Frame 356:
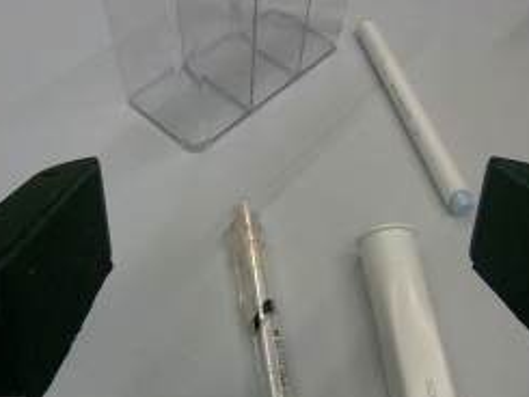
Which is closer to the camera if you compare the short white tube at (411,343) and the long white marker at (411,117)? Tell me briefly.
The short white tube, I think.
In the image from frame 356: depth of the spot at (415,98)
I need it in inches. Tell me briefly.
Roughly 10.4 inches.
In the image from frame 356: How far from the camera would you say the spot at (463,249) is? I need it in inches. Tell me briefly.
Depth: 8.7 inches.
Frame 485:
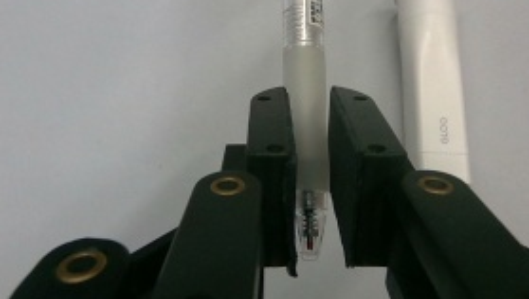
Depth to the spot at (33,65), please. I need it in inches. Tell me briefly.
It's roughly 7.3 inches from the lens.
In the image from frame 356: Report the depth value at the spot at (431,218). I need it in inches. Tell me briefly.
Maybe 9.0 inches.
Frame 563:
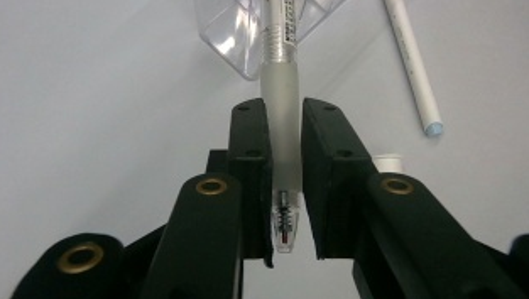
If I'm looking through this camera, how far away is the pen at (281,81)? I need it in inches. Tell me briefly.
It's roughly 3.8 inches from the lens.
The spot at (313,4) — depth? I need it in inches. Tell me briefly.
9.5 inches or so.
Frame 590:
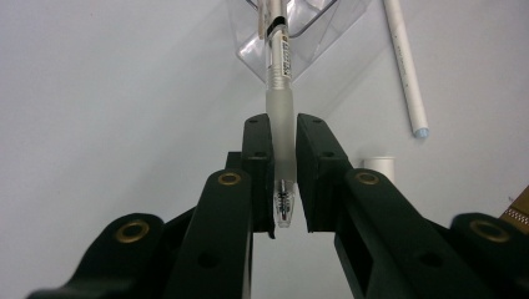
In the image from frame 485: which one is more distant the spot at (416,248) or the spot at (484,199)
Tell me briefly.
The spot at (484,199) is the more distant one.
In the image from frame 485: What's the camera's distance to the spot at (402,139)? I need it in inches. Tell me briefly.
I'd estimate 6.7 inches.
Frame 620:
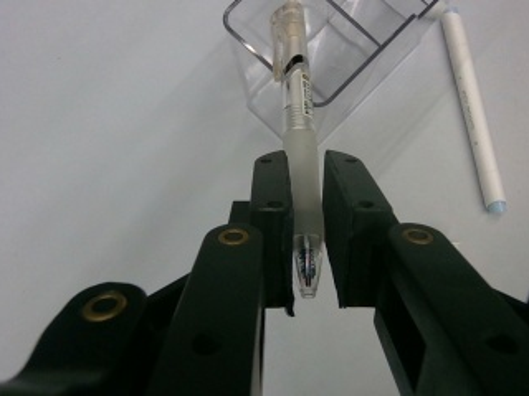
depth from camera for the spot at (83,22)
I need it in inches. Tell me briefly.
Around 10.7 inches.
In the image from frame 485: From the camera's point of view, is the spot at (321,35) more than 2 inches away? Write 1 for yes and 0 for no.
1
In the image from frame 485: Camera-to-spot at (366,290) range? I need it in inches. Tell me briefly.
It's 6.0 inches away.
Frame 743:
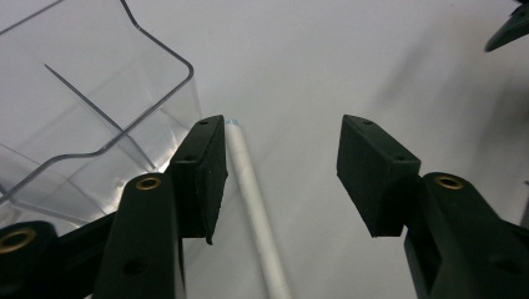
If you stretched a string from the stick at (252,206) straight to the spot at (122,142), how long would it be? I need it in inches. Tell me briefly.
Just about 3.7 inches.
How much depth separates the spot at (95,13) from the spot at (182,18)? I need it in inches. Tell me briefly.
5.3 inches.
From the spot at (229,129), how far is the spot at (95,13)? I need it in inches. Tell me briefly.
They're about 4.1 inches apart.
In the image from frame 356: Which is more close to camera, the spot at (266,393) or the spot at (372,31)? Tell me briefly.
The closer one is the spot at (266,393).
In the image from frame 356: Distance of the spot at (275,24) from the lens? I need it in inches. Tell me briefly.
I'd estimate 9.1 inches.
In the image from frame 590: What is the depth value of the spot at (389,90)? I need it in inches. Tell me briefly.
I'd estimate 10.0 inches.
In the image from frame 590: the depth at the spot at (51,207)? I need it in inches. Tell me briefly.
9.2 inches, roughly.
